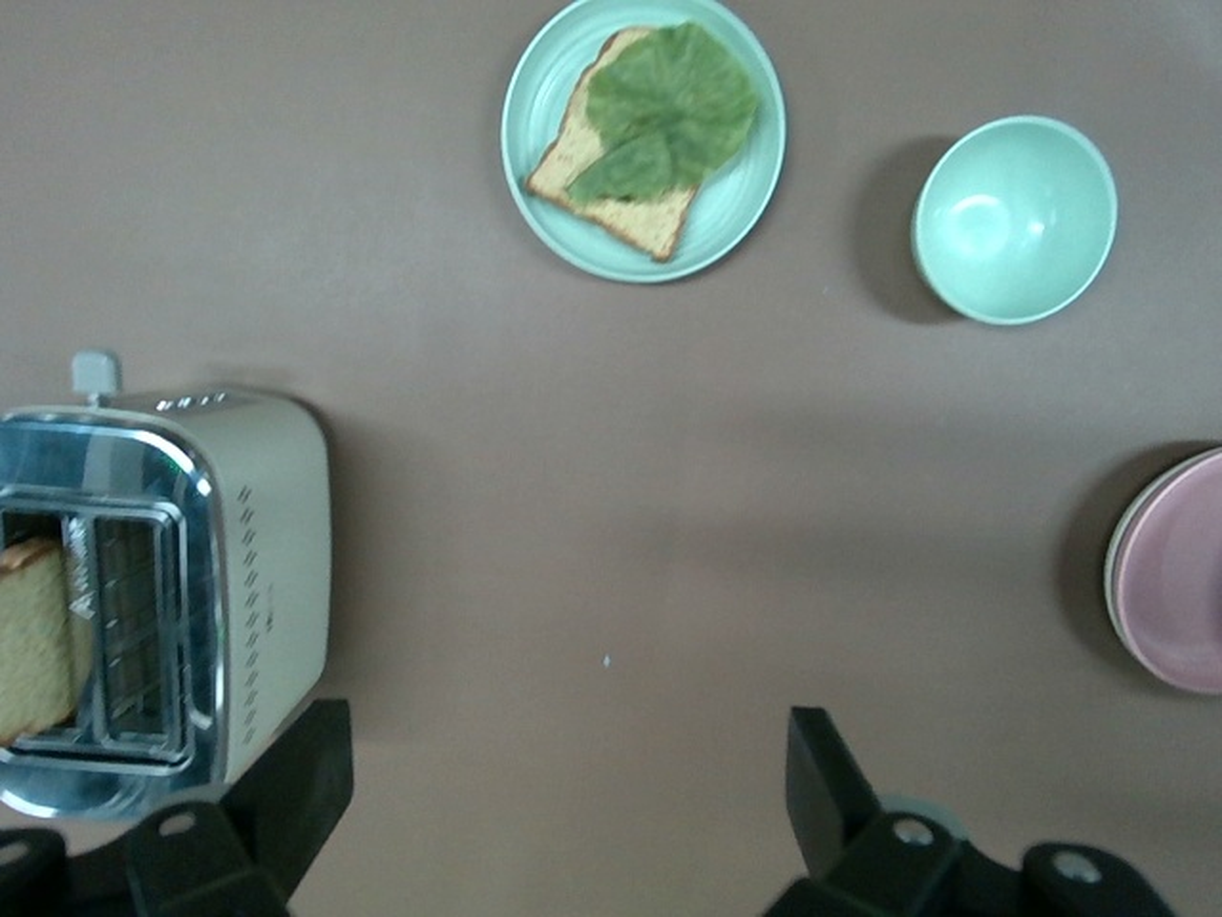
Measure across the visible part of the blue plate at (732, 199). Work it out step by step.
True size ≈ 19.8 cm
Edges: (503, 141), (783, 141)
Size in the image = 783 − 503 = 280 px
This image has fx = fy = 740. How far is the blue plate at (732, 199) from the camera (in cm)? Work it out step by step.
Depth = focal length × true size / size in the image = 740 × 19.8 / 280 = 52.3 cm
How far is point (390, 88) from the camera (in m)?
0.534
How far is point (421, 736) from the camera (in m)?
0.622
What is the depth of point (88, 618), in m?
0.427
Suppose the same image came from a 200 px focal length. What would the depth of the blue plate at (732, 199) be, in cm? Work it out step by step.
Depth = focal length × true size / size in the image = 200 × 19.8 / 280 = 14.1 cm
